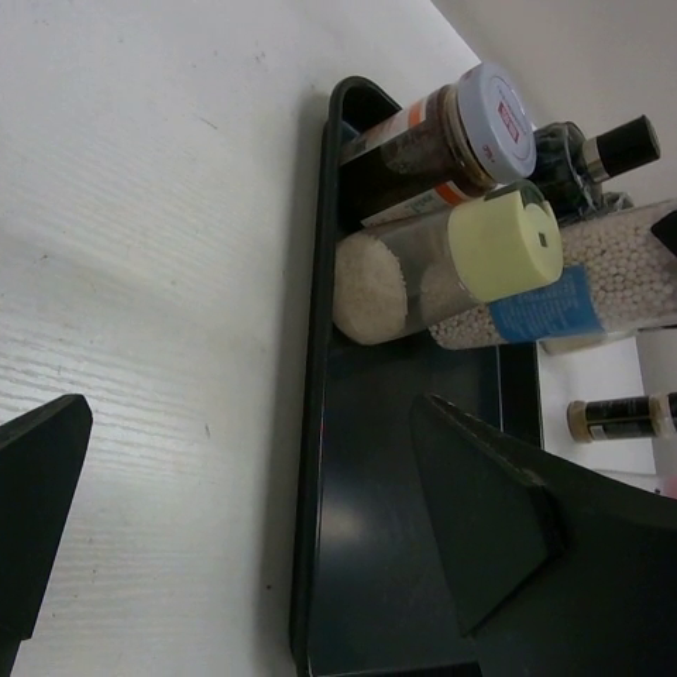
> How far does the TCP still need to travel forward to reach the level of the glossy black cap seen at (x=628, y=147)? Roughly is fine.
roughly 18 centimetres
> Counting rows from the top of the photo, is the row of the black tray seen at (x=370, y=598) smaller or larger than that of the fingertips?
larger
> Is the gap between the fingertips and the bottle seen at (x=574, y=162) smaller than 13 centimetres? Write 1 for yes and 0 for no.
0
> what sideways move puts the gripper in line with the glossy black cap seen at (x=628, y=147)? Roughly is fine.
right 19 centimetres
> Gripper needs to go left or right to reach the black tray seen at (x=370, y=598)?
right
